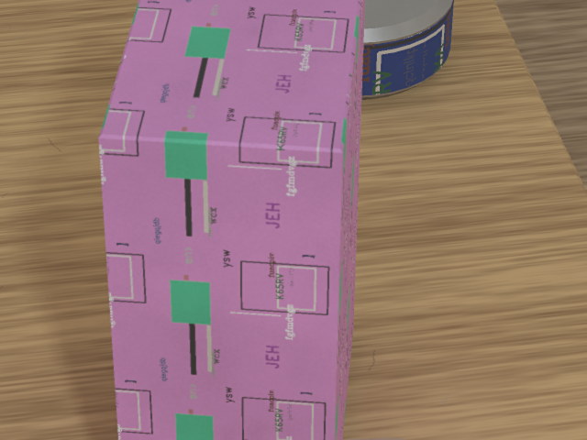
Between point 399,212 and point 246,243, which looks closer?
point 246,243

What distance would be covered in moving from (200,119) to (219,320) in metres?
0.064

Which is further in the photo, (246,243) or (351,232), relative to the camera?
(351,232)

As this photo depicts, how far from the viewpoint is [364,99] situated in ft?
2.663

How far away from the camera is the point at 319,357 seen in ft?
1.844

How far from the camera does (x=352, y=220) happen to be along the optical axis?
619 mm

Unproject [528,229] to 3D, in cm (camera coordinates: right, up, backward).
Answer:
(9.0, -0.4, -74.5)

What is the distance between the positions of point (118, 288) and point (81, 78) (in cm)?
28.5

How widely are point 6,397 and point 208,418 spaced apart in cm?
11.5

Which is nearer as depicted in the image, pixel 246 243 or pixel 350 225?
pixel 246 243

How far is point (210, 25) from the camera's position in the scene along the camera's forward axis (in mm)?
563

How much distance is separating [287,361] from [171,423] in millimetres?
45

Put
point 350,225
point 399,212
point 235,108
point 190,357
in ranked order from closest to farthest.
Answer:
point 235,108 → point 190,357 → point 350,225 → point 399,212

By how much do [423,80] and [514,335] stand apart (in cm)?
15.6

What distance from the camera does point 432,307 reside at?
70.9 cm

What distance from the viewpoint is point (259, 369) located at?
56.7 centimetres

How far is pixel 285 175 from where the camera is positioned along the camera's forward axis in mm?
523

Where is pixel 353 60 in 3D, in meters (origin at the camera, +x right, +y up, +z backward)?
(0.017, 0.045, -0.551)

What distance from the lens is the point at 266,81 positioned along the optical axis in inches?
21.30

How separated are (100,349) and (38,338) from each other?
0.076ft

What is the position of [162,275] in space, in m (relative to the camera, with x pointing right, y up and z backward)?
(-0.037, -0.016, -0.548)

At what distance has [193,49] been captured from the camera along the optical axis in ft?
1.816

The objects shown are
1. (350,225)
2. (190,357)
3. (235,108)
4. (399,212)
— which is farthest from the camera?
(399,212)
